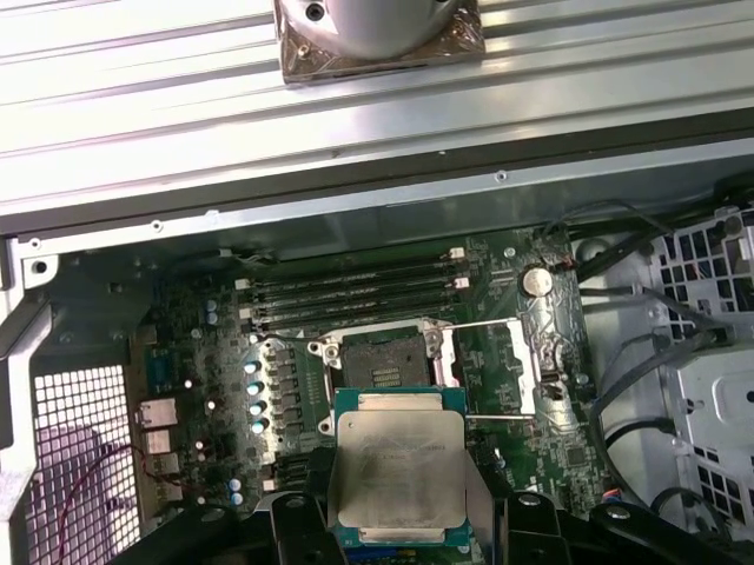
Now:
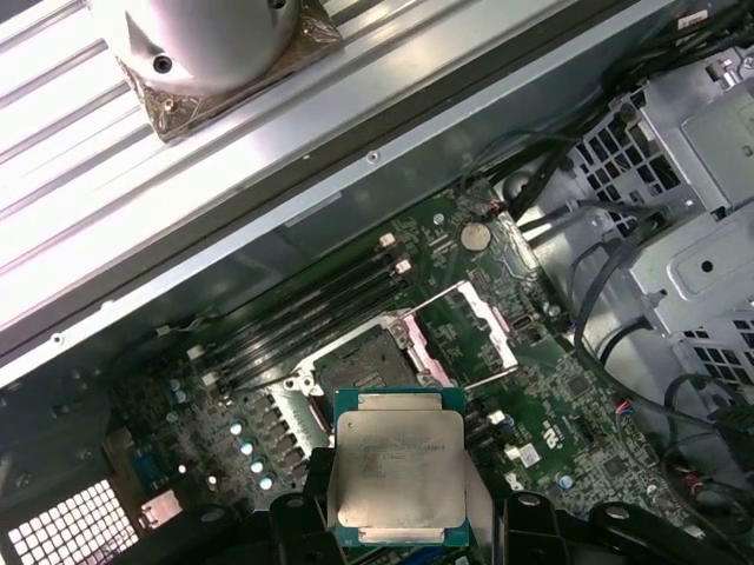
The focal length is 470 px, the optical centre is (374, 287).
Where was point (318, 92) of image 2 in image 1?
[443, 92]
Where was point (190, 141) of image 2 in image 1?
[308, 91]
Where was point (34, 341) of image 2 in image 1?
[135, 220]
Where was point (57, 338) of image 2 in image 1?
[156, 225]
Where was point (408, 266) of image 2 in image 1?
[466, 284]
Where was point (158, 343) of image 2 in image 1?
[214, 262]
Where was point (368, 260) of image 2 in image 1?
[430, 264]
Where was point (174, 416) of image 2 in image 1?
[199, 333]
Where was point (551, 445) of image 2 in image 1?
hidden
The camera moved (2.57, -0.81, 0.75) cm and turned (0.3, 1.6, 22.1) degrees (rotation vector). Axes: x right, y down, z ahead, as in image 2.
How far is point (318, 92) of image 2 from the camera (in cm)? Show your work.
Match in image 1: (443, 92)
Lens distortion: small
Corrected for the turn = (443, 92) rotated by (-0.3, -1.6, -22.1) degrees = (352, 86)
Shift in x = 352 − 318 = 34 px
Pixels from centre = 352 − 374 = -22 px
Depth = (focal length × move right − pixels from centre × move ahead) / shift = (470 × 2.57 − (-22) × 0.75) / 34 = (1207.9 − (-16.5)) / 34 = 1224.4 / 34 = 36.0 cm
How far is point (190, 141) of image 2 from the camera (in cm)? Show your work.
Match in image 1: (308, 91)
Lens distortion: small
Corrected for the turn = (308, 91) rotated by (-0.3, -1.6, -22.1) degrees = (226, 134)
Shift in x = 226 − 190 = 36 px
Pixels from centre = 226 − 374 = -148 px
Depth = (focal length × move right − pixels from centre × move ahead) / shift = (470 × 2.57 − (-148) × 0.75) / 36 = (1207.9 − (-111)) / 36 = 1318.9 / 36 = 36.6 cm
